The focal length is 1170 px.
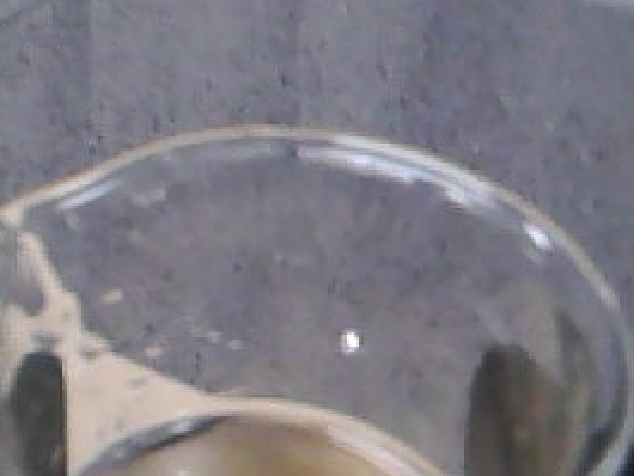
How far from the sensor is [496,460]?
110 mm

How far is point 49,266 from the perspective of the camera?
9.9 centimetres

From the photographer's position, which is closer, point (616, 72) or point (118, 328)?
point (118, 328)

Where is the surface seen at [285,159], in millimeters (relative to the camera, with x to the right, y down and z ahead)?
(-3, -7, 102)

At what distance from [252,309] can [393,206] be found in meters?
0.018

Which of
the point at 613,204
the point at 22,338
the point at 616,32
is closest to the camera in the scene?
the point at 22,338

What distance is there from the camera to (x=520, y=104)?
1.378ft

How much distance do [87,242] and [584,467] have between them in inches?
1.74

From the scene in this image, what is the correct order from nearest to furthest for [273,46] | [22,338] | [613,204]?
[22,338] < [613,204] < [273,46]

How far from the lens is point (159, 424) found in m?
0.117

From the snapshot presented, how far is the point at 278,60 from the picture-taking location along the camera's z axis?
1.404ft

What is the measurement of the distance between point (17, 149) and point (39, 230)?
0.270 meters

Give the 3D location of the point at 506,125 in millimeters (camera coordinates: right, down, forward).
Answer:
(65, -39, 405)

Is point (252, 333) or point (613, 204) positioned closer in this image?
point (252, 333)

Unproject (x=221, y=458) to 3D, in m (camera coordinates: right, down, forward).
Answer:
(-0.010, 0.023, 0.124)

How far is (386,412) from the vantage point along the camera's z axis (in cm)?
11.9

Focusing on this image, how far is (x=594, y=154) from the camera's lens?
397mm

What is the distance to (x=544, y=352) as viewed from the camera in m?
0.107

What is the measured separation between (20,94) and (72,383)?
11.62 inches

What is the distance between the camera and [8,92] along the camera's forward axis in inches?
15.18

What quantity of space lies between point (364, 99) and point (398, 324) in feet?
1.000

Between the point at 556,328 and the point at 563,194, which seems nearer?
the point at 556,328
